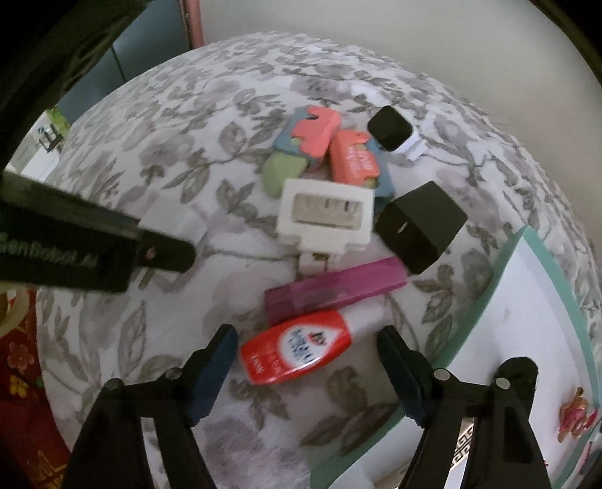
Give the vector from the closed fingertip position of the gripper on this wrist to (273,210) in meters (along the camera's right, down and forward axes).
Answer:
(-0.022, -0.073, 0.022)

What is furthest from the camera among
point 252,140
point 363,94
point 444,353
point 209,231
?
point 363,94

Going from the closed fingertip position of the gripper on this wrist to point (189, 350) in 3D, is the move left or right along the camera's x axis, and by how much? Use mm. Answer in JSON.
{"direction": "left", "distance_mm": 68}

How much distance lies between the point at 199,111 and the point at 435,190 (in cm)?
26.4

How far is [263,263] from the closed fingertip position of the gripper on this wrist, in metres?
0.05

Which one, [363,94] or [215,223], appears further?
[363,94]

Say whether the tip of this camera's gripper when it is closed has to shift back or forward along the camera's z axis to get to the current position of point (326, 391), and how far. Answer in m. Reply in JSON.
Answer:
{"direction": "back", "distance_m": 0.020}

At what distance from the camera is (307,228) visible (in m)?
0.12

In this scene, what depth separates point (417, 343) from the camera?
0.390 ft

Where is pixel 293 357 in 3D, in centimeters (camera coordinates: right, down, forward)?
(-0.5, 4.2, 9.9)

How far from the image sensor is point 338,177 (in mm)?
144

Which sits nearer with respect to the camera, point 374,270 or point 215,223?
point 374,270

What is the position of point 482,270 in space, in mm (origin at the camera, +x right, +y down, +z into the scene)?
(132, 4, 136)

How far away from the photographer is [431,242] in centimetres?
11.1

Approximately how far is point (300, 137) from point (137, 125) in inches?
10.01

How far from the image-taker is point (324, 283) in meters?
0.12

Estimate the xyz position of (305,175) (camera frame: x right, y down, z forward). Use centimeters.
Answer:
(0.0, -6.7, 16.4)

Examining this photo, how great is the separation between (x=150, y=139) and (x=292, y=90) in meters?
0.18

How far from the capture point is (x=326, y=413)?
104 mm

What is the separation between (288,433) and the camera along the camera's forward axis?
0.326 ft

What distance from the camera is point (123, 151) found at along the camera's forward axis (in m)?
0.19

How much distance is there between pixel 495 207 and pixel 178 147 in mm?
313

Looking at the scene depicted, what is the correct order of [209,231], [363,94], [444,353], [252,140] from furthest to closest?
[363,94]
[252,140]
[209,231]
[444,353]

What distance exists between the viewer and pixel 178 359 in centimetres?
11.3

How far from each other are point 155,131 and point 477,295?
1.173ft

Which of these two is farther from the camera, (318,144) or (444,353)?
(318,144)
